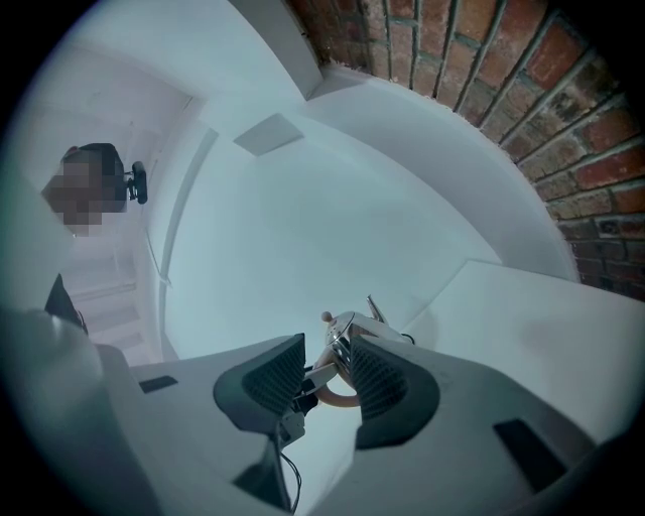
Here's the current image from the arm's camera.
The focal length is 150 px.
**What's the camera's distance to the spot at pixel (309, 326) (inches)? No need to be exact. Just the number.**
20

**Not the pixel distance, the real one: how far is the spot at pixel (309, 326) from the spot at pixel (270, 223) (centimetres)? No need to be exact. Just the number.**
39

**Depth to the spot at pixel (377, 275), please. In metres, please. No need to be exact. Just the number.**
0.42

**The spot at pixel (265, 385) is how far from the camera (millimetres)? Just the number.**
64

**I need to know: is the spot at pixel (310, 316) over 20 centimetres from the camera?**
Yes

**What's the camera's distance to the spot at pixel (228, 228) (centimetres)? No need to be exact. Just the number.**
58

